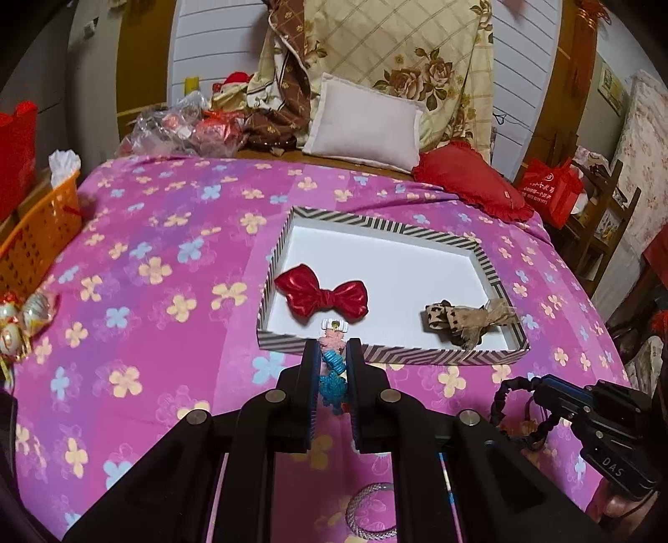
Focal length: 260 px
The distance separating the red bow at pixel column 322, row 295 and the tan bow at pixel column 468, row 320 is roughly 16.7 centimeters.
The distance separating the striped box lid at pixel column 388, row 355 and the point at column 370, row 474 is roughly 11.7 centimeters.
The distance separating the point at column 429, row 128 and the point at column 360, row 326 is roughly 93.9 centimeters.
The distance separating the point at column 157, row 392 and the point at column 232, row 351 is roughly 9.1 centimeters.
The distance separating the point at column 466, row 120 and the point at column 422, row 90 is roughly 21.2 centimeters.
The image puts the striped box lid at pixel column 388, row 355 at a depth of 23.9 centimeters.
